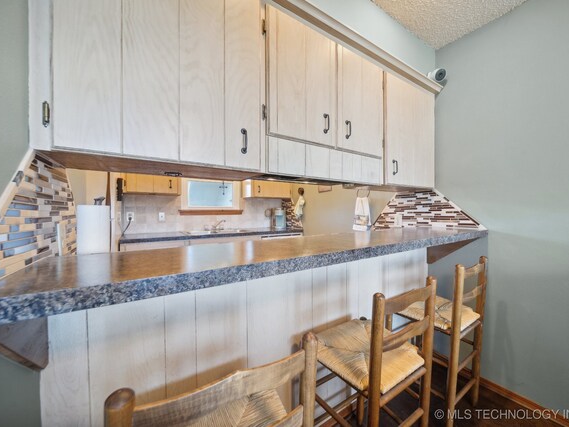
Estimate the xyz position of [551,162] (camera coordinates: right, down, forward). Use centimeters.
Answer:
(170, -32, 147)

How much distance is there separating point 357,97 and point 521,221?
141cm

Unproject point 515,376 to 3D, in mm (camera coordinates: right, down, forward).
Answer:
(1563, 1100, 1575)

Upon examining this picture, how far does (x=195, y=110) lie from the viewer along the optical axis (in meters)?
1.02

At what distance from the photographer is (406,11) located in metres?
1.71

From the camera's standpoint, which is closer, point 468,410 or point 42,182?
point 42,182

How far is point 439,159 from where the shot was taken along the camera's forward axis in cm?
207

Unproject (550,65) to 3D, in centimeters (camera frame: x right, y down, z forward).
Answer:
(170, -94, 147)

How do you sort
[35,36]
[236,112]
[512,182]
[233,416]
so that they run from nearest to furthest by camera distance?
[233,416] < [35,36] < [236,112] < [512,182]

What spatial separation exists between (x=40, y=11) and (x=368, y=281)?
1820 mm

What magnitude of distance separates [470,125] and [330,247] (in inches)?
68.4

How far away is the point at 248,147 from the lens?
1.15 metres

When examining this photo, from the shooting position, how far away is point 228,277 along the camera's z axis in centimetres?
68

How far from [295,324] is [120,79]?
124 cm

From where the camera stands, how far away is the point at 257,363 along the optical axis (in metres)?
1.10

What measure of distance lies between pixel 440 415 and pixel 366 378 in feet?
3.49

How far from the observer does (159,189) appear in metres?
3.15

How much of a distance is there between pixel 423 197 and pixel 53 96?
2431mm

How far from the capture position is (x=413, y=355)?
1000 mm

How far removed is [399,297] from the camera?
2.63 feet

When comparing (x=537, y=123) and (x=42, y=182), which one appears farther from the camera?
(x=537, y=123)

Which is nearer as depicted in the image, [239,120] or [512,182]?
[239,120]

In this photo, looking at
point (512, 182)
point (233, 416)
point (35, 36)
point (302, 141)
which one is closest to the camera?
point (233, 416)
